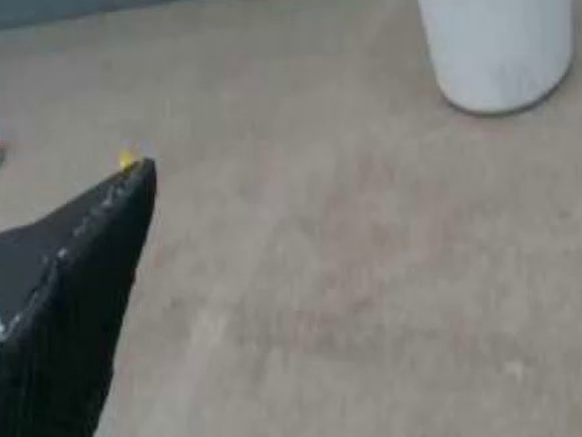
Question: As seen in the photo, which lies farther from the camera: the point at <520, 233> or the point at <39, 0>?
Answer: point at <39, 0>

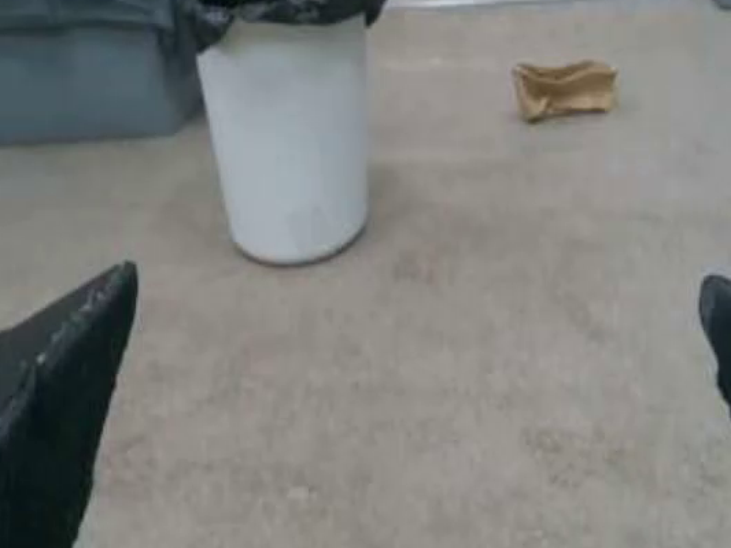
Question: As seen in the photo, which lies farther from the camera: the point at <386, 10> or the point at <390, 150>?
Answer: point at <386, 10>

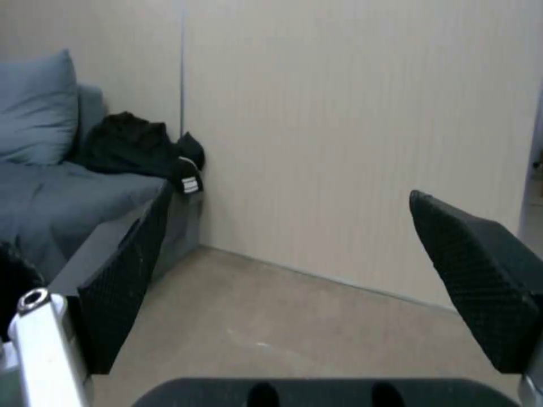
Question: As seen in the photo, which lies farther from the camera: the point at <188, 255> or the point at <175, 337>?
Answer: point at <188, 255>

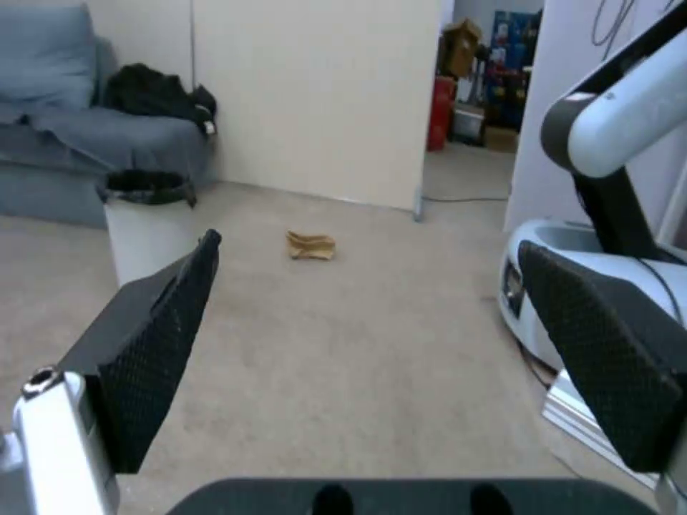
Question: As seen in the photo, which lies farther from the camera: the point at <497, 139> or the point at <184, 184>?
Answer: point at <497, 139>

